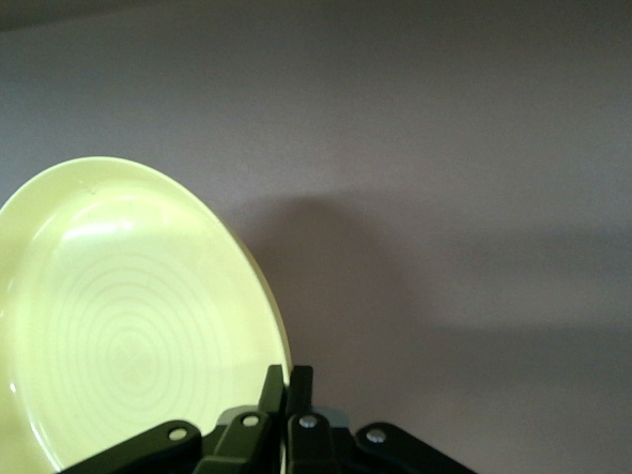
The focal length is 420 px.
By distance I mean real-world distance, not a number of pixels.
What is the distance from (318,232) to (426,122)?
10.6 centimetres

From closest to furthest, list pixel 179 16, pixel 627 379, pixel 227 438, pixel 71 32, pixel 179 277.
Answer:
pixel 227 438 < pixel 179 277 < pixel 627 379 < pixel 179 16 < pixel 71 32

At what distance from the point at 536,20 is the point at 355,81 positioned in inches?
4.66

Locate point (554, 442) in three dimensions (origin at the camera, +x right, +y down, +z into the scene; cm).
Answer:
(15.9, 13.7, 27.0)

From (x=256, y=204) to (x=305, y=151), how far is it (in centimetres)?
5.4

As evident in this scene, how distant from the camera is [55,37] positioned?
0.34 meters

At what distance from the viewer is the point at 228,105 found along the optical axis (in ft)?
1.02

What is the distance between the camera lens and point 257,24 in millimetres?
302

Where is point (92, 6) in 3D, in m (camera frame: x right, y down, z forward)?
(-0.181, -0.186, 0.335)

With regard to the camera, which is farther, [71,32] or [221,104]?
[71,32]

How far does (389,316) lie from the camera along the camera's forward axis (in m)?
0.29

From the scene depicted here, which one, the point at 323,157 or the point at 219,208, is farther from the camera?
the point at 219,208

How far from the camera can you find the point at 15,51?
35.6 cm

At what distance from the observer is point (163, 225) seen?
0.20m

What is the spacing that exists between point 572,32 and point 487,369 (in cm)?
22.2

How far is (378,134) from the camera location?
285 mm

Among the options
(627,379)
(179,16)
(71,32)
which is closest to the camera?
(627,379)

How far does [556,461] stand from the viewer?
10.63 inches

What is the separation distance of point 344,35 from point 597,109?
169 millimetres

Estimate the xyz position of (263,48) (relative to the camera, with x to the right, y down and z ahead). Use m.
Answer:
(-0.038, -0.137, 0.302)

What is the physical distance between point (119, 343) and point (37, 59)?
28.1 cm

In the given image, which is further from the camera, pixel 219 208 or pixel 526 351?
pixel 219 208

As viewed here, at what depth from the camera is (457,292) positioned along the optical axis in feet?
0.92
